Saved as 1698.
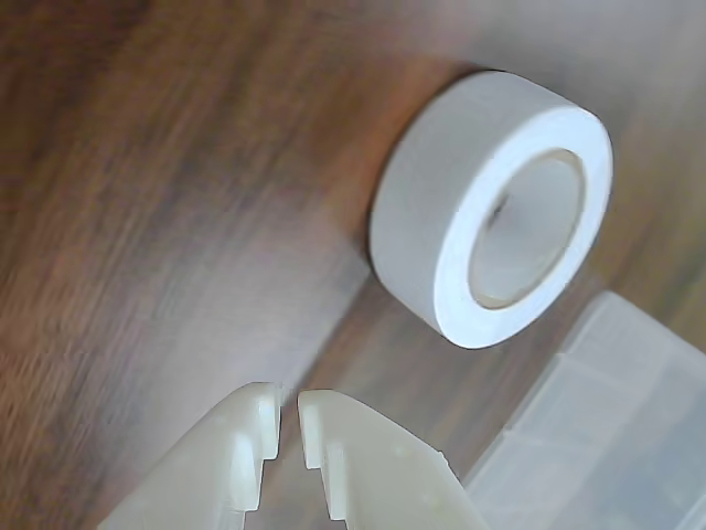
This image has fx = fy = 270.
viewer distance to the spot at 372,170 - 16.1 cm
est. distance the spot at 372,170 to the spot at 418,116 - 4.2 cm
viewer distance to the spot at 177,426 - 16.0 cm
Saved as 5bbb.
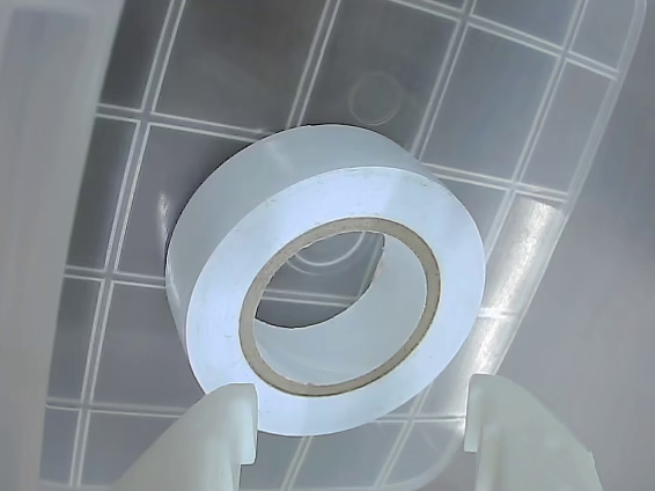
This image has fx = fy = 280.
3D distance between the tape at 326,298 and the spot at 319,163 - 10.6 cm
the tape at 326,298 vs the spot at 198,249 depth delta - 5.9 cm
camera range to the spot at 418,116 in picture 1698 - 16.1 cm
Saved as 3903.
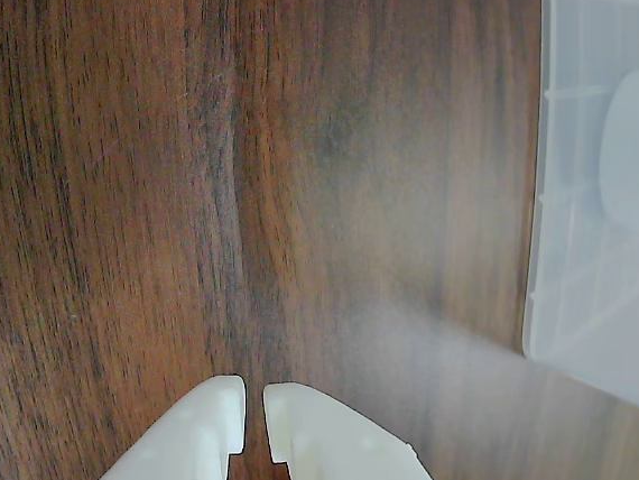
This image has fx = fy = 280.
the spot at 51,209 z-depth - 10.3 cm
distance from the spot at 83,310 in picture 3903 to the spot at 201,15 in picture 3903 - 12.7 cm
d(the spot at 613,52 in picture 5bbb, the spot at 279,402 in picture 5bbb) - 35.3 cm
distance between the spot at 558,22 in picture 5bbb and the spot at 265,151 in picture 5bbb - 22.4 cm
